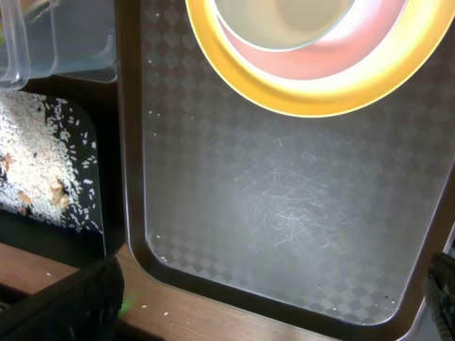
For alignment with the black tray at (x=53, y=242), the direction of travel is left.
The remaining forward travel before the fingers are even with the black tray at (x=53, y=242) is 21.8 cm.
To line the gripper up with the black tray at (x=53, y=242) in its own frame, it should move 25.5 cm to the left and 15.7 cm down.
